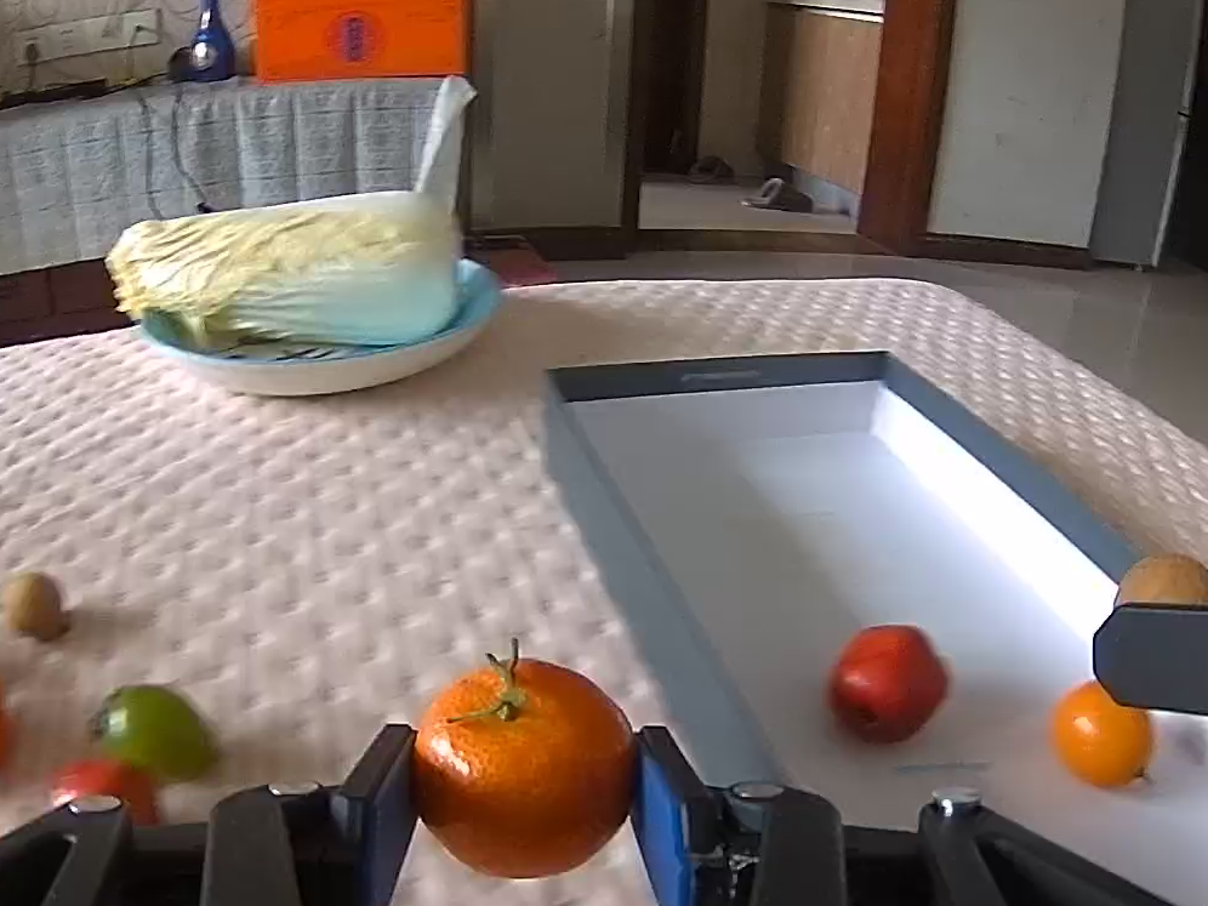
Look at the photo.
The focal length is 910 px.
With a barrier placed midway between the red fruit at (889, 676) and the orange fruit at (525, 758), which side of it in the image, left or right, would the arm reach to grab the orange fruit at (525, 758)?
left

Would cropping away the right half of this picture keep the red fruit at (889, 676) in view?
no

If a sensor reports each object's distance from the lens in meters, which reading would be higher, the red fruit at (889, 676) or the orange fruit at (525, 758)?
the red fruit

